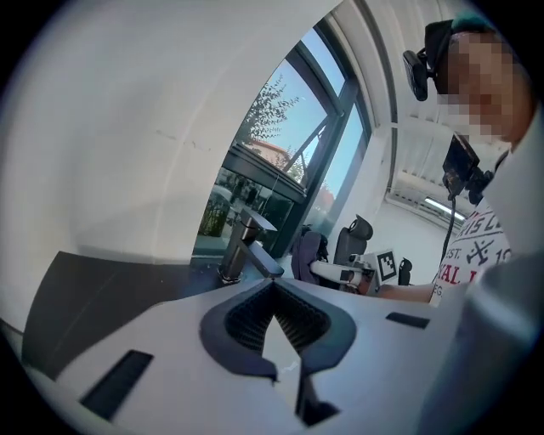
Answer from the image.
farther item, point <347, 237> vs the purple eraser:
not in view
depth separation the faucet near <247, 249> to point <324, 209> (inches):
53.5
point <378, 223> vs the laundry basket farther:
not in this picture
